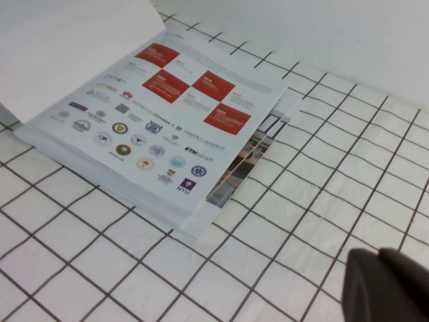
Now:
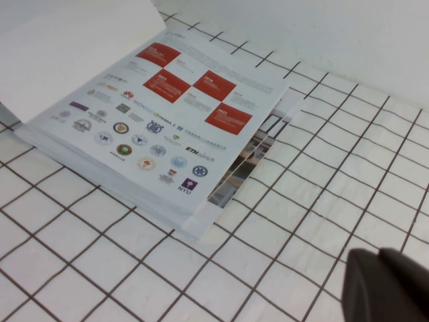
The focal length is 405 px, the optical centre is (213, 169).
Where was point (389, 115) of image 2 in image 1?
[387, 115]
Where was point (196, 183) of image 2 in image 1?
[194, 183]
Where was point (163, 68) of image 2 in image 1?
[162, 68]
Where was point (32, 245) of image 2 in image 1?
[31, 244]
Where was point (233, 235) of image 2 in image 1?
[231, 234]
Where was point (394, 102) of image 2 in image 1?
[392, 102]
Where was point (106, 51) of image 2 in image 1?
[106, 51]
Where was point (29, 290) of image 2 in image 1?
[29, 290]
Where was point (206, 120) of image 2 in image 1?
[204, 120]
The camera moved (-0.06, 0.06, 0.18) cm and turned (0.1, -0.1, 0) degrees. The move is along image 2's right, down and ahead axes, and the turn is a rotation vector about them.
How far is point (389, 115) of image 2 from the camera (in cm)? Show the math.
Match in image 1: (387, 115)
Lens distortion: small
With the camera's turn undone = (387, 115) rotated by (-0.1, 0.1, 0) degrees = (388, 116)
Disparity in x = 388 - 389 = -1 px, too small to triangulate
Depth ≈ 57.4 cm
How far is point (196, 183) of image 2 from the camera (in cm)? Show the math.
Match in image 1: (194, 183)
Lens distortion: small
With the camera's turn undone = (194, 183) rotated by (-0.1, 0.1, 0) degrees = (195, 184)
Disparity in x = 195 - 196 = -1 px, too small to triangulate
Depth ≈ 43.1 cm
